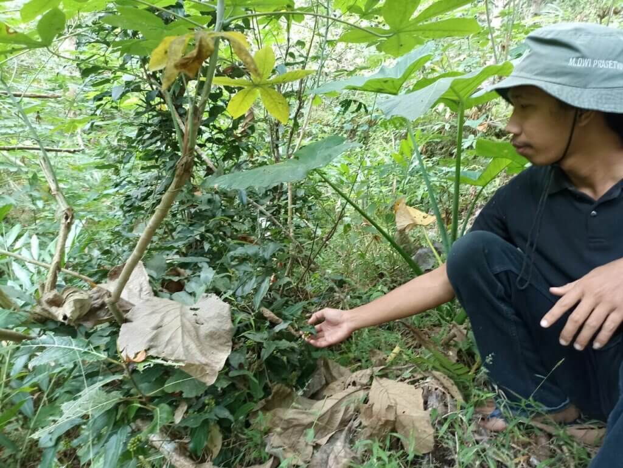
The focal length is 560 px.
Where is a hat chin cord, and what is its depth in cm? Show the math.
Position in the image: (540, 215)
Opposite edges: (519, 288), (576, 108)
Size in pixels = √((576 - 519)² + (288 - 108)²) = 189 px
Actual size ≈ 44.3 cm
Depth = focal length · actual size / size in pixels = 560 · 44.3 / 189 = 131.3 cm
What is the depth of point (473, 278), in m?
1.277
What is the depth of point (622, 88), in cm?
110.7
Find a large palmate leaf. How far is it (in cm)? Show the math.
Position in the image: (287, 167)
Opposite edges: (210, 184), (355, 143)
Size in pixels = √((355 - 210)² + (184 - 143)²) = 151 px
Actual size ≈ 34.1 cm
Depth = focal length · actual size / size in pixels = 560 · 34.1 / 151 = 126.5 cm
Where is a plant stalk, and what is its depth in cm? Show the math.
Position in the image: (458, 172)
Opposite edges: (452, 243), (462, 100)
Size in pixels = √((462 - 452)² + (243 - 100)²) = 143 px
Actual size ≈ 39.8 cm
Depth = focal length · actual size / size in pixels = 560 · 39.8 / 143 = 155.9 cm
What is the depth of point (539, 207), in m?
1.319
